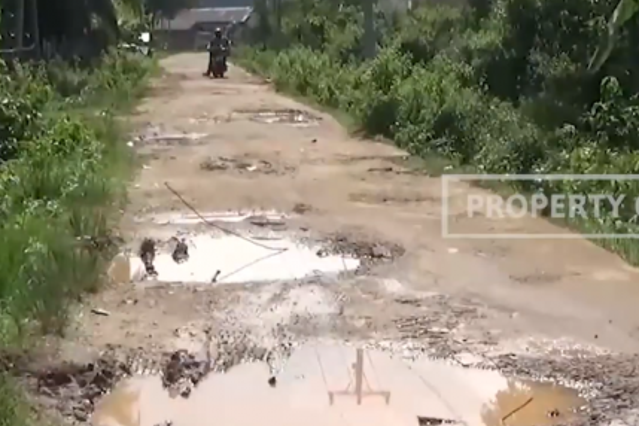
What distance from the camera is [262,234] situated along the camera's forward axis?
10368 millimetres

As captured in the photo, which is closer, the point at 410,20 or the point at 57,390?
the point at 57,390

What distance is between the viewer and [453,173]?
1434 cm

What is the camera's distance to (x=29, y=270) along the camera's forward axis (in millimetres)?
7498

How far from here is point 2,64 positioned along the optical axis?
16921 mm

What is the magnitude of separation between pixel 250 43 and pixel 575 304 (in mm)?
55623

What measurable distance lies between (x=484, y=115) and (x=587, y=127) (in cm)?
186

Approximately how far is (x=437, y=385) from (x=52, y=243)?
3.61 meters

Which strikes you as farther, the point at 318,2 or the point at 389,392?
the point at 318,2

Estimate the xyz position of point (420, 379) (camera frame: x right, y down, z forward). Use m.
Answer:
(0.58, 0.95, 6.14)

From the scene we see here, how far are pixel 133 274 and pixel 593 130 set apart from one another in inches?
311

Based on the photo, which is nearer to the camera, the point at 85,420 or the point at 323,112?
the point at 85,420

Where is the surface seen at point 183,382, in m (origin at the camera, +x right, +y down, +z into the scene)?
(-0.76, 0.95, 6.07)

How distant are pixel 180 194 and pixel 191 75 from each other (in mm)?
30257

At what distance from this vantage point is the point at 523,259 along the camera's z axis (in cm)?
927

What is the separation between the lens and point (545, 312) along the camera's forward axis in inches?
296

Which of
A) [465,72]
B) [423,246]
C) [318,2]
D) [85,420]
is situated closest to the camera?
[85,420]

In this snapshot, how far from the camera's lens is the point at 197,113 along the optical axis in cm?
2392

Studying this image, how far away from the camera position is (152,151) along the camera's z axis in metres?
16.9

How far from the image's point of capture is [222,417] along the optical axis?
5538 millimetres

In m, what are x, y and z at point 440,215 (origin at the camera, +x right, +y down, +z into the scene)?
(1.28, 0.02, 11.38)

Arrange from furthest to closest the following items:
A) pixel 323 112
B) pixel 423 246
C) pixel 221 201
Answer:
pixel 323 112, pixel 221 201, pixel 423 246

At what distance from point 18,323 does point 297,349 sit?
1702 millimetres
